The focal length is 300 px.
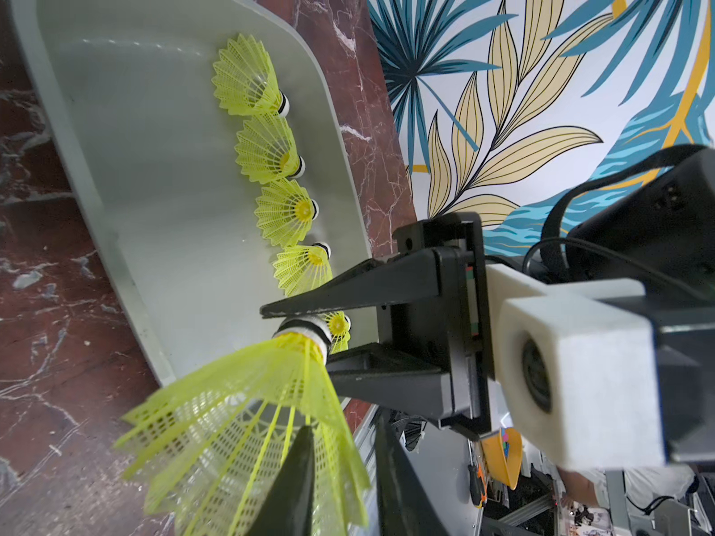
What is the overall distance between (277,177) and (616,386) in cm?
29.0

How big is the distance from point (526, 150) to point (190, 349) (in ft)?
2.107

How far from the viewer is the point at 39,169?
0.176 m

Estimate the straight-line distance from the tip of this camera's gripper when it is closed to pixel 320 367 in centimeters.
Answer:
2.8

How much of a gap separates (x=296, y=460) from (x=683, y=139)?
2.322 ft

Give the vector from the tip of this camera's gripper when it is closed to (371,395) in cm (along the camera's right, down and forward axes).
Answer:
(1.0, 0.3, 3.8)

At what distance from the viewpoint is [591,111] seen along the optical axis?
0.529 m

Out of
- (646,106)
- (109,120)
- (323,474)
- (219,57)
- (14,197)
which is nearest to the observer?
(323,474)

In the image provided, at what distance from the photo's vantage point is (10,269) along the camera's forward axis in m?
0.163

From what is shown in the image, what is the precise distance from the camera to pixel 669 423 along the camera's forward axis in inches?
2.48

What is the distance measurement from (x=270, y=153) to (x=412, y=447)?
51.1 centimetres

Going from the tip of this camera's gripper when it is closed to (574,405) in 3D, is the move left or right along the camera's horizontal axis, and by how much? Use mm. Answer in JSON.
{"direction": "right", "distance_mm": 51}

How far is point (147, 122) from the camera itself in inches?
8.91

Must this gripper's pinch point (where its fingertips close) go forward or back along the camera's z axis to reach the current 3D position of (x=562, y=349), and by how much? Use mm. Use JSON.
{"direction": "back", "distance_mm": 29}

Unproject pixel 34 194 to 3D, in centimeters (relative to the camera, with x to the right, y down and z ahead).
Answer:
(-19.7, -4.2, 17.3)

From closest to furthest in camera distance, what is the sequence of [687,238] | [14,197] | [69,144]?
[687,238] < [69,144] < [14,197]

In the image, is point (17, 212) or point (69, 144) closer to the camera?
point (69, 144)

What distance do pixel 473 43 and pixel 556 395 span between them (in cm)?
68.2

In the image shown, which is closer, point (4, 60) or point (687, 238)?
point (687, 238)

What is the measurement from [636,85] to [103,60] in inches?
27.47

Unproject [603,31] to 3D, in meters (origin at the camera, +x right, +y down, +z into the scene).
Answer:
(0.387, -0.350, 0.490)

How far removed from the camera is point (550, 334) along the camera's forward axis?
0.069 meters

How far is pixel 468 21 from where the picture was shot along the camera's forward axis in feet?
1.860

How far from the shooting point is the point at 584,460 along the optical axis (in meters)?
0.068

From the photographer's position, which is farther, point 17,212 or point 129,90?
point 129,90

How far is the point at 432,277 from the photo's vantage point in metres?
0.134

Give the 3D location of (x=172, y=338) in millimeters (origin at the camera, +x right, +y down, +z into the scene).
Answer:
(-145, 52, 228)
